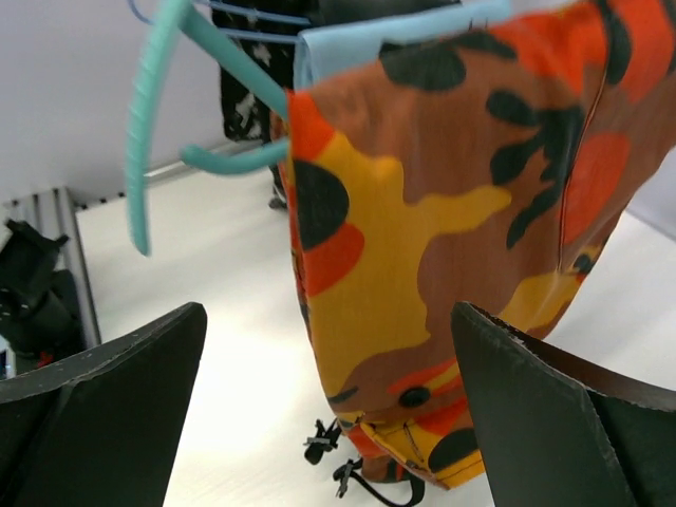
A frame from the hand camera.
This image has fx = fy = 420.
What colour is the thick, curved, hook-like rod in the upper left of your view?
It is teal, a light blue-green.
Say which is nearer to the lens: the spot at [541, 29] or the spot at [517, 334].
The spot at [517, 334].
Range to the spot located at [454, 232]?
18.9cm.
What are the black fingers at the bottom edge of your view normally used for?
They are used for gripping and holding objects.
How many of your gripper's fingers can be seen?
Two fingers.
